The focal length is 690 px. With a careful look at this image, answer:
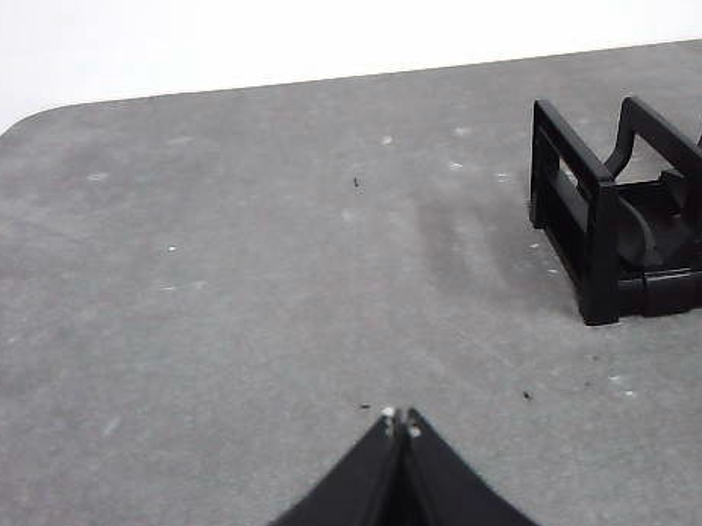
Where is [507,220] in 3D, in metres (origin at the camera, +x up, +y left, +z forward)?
(0.027, -0.101, 0.439)

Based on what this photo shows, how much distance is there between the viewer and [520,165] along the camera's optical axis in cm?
50.9

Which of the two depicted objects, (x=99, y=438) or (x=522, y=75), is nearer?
(x=99, y=438)

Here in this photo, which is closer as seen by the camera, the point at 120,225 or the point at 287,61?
the point at 120,225

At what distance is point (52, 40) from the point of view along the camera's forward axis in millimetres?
735

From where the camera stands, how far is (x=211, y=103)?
720mm

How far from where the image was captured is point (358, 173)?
0.530 metres

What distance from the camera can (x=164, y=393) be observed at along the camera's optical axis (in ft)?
1.086

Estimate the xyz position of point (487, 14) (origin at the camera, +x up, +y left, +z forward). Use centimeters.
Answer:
(26.0, -14.3, 72.6)

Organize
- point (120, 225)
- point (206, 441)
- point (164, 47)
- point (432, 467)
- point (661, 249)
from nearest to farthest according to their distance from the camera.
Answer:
point (432, 467)
point (206, 441)
point (661, 249)
point (120, 225)
point (164, 47)

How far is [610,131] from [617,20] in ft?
0.815

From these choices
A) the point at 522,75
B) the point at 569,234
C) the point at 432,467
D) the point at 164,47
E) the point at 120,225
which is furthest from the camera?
the point at 164,47

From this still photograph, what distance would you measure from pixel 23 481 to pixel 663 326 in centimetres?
29.6

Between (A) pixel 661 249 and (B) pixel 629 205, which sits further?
(B) pixel 629 205

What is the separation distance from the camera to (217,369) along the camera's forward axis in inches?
13.48

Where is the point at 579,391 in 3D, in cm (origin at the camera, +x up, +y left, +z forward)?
(-5.7, -10.1, 29.6)

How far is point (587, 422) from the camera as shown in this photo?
0.280 meters

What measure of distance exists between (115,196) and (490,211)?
0.927 feet

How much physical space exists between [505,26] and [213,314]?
0.506 m

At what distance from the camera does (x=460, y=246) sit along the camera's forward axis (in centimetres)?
41.7

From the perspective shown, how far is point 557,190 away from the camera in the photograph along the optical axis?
381mm

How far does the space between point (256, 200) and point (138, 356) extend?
7.02 inches

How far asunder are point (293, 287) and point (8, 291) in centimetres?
17.4
